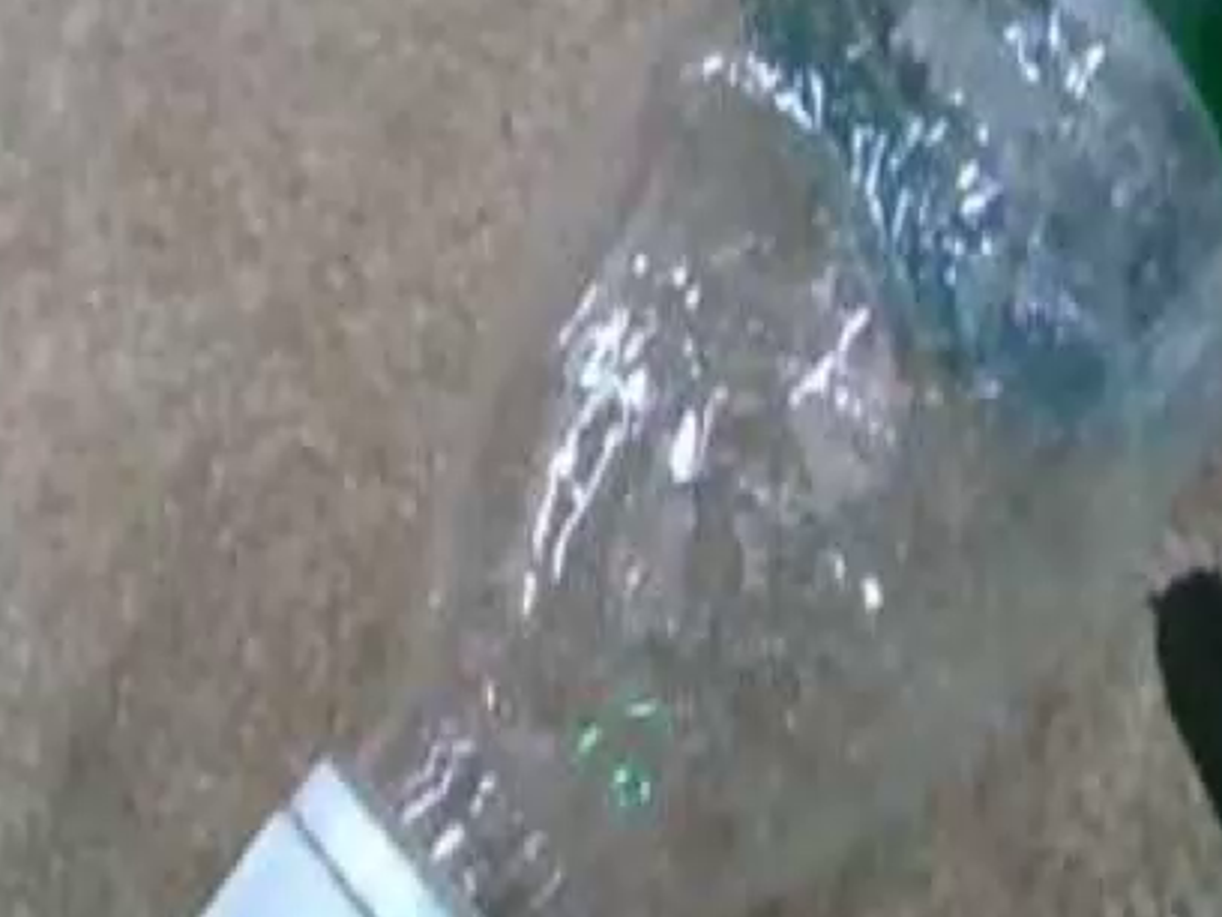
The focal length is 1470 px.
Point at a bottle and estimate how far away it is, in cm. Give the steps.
Location: (1025, 85)
Edge pixels: (628, 122), (1196, 472)
Size in pixels = sqrt((1196 - 628)^2 + (472 - 122)^2) = 667 px
True size: about 5.7 cm
Distance = focal length * true size / size in pixels = 1470 * 5.7 / 667 = 12.6 cm
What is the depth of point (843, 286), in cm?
12.0
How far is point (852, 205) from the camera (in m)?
0.12
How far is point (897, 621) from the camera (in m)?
0.13
